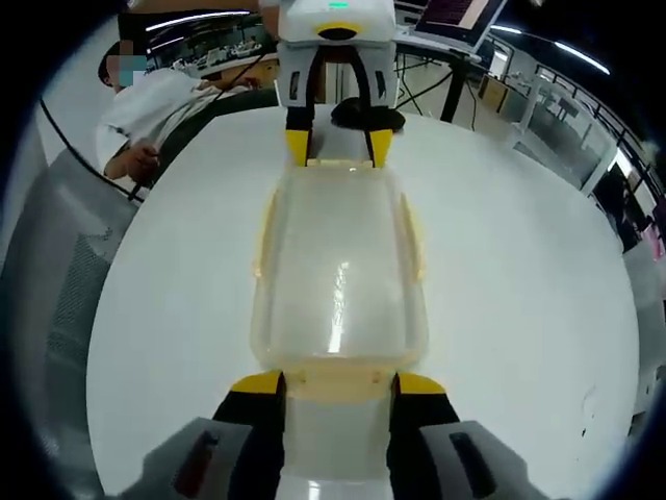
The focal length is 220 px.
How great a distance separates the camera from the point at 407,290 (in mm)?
140

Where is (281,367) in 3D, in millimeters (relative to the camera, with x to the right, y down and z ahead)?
(-31, 60, 117)

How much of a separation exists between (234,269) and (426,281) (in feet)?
0.468

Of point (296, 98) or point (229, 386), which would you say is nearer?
point (229, 386)

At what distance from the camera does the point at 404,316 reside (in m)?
0.132

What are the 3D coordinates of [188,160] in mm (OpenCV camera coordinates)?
(-205, -148, 234)

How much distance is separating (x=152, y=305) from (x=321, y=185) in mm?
182

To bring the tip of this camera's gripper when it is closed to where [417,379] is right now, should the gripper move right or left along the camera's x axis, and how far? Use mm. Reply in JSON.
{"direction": "right", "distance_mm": 29}

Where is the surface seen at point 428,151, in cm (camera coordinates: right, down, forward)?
(11.9, -14.5, 23.3)

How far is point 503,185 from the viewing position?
0.213m

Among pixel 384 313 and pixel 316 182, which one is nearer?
pixel 384 313

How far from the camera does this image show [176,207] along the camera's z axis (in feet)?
0.622

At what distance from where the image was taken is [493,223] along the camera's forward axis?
0.180 metres

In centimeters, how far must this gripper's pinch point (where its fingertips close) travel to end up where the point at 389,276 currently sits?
5.7

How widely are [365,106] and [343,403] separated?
8.69 inches

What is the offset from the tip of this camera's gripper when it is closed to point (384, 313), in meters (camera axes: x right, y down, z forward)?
(0.019, -0.027, 0.002)

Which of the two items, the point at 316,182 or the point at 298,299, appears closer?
the point at 298,299

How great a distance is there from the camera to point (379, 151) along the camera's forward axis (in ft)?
0.588

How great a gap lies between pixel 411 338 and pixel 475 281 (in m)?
0.075

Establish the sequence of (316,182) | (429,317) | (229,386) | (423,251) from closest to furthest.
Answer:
(229,386), (429,317), (423,251), (316,182)

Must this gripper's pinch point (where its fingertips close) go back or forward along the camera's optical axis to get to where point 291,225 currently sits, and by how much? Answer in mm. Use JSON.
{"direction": "forward", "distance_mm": 29}

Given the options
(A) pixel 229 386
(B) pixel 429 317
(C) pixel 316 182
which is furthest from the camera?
(C) pixel 316 182

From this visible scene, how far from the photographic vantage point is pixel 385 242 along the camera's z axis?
5.97 inches

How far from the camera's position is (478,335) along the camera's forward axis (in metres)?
0.130

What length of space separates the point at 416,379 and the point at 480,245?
0.462ft

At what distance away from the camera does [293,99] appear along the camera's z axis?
0.144m

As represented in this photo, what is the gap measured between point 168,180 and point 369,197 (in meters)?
0.263
